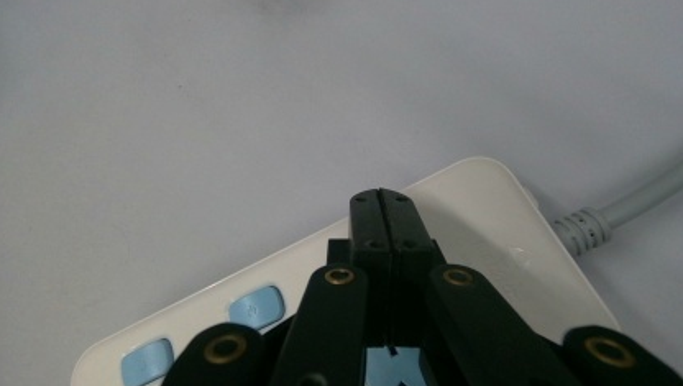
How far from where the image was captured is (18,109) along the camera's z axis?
22.8 cm

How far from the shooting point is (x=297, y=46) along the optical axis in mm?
183

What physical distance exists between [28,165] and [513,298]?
260 millimetres

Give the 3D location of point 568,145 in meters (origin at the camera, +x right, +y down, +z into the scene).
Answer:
(0.086, -0.018, 0.134)

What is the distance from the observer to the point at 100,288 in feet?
0.547

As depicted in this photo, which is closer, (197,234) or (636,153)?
(636,153)

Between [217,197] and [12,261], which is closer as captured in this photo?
[217,197]

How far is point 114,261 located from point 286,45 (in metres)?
0.137

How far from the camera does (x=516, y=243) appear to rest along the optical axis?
10.2 cm

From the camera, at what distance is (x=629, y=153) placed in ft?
0.418

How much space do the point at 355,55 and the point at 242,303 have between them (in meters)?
0.123

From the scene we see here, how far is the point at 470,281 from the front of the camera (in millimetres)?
67

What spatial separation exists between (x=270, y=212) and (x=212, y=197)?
0.103ft

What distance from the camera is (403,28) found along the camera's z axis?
0.170 meters

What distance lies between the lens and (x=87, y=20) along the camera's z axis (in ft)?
0.788

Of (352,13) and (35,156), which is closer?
(352,13)

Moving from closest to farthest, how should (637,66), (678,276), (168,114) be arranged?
(678,276), (637,66), (168,114)

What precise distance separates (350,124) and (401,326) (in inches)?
4.03

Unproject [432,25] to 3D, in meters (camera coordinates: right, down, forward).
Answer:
(0.043, -0.079, 0.167)

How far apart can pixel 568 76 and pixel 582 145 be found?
31mm

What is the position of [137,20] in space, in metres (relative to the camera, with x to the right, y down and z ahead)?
(-0.131, -0.110, 0.226)

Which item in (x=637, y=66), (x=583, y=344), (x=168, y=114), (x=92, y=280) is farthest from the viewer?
(x=168, y=114)

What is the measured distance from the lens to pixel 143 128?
0.633ft
